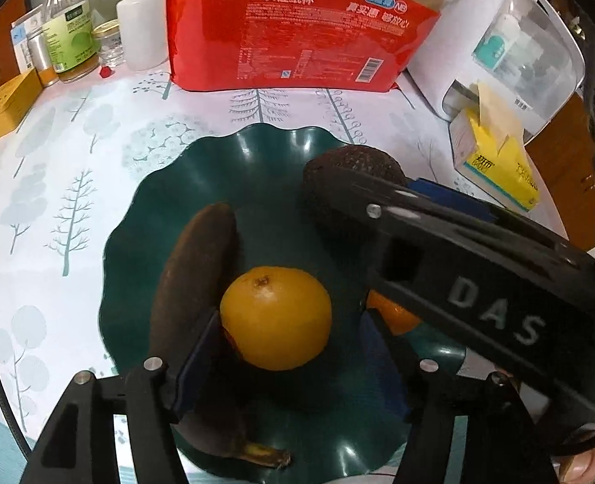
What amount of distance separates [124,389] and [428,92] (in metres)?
0.432

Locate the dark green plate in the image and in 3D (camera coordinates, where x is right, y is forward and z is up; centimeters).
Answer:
[272,163], at (-1.8, 18.4, 5.8)

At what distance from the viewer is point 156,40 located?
0.211 metres

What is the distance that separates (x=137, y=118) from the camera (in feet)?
0.648

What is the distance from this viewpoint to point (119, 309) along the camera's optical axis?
11.4cm

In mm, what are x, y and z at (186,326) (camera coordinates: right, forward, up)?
(-51, 109, -39)

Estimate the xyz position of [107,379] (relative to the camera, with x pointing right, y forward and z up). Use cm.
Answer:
(-6.3, 6.1, -4.6)

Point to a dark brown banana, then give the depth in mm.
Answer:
(194, 281), 119 mm

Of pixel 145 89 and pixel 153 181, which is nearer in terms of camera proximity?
pixel 153 181

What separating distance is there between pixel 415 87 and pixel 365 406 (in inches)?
17.11

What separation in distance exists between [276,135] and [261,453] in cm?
20.4

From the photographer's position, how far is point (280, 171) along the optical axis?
0.185 meters

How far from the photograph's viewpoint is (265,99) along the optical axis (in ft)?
0.784

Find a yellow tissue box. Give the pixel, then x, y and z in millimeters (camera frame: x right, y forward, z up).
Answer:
(497, 163), at (230, 224, 91)

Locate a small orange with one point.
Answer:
[391,318]

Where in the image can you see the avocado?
[353,163]

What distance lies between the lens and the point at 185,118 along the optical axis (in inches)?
8.16

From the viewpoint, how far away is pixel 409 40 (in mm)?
206

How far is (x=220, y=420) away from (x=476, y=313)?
11.2cm

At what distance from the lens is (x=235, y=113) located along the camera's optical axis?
22.2 centimetres

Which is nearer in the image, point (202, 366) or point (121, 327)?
point (202, 366)

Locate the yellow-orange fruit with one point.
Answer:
(275, 318)

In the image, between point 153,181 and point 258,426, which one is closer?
point 258,426
